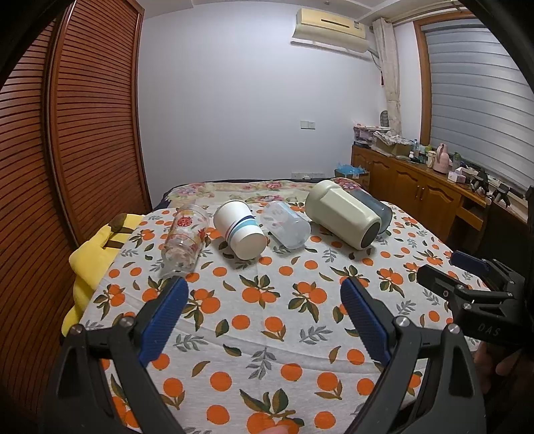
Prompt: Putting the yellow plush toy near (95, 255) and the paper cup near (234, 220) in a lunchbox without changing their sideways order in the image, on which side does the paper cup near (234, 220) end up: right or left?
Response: right

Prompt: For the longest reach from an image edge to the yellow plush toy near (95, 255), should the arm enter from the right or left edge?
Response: right

